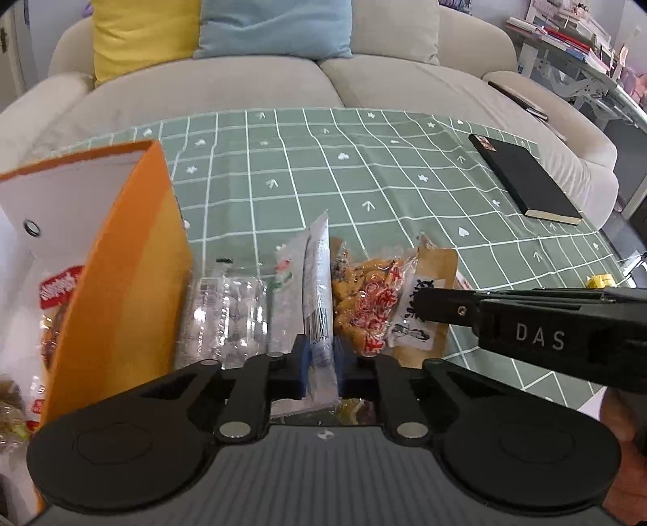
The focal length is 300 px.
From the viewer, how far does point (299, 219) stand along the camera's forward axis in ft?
0.930

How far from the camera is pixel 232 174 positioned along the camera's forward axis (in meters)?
0.322

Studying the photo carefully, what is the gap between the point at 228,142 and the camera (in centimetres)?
36.8

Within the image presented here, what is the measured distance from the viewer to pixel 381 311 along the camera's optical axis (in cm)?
17.3

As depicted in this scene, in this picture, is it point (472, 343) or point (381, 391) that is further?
point (472, 343)

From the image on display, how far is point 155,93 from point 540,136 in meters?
0.917

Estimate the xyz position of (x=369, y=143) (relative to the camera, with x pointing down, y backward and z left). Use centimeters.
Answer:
(-17.7, -39.3, -6.2)

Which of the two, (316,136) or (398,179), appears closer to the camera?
(398,179)

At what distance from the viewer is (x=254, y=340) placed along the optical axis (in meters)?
0.193

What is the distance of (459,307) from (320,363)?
73 mm

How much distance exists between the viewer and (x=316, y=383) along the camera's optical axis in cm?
13.5

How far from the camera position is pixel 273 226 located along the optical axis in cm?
27.4

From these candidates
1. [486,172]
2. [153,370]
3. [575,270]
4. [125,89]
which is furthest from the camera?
[125,89]

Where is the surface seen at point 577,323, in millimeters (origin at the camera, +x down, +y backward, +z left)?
(15, -61, -71)

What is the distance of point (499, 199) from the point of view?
0.347 m

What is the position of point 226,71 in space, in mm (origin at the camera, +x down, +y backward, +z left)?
(-446, -543, 221)

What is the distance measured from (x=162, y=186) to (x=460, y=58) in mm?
1218

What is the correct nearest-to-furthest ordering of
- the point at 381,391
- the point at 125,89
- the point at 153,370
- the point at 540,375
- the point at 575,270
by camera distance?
1. the point at 381,391
2. the point at 153,370
3. the point at 540,375
4. the point at 575,270
5. the point at 125,89

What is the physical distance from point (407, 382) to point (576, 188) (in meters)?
0.885

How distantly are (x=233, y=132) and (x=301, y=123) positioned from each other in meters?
0.104

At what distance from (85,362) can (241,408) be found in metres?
0.074

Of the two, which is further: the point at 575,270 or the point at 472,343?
the point at 575,270

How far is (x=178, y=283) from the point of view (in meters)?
0.204
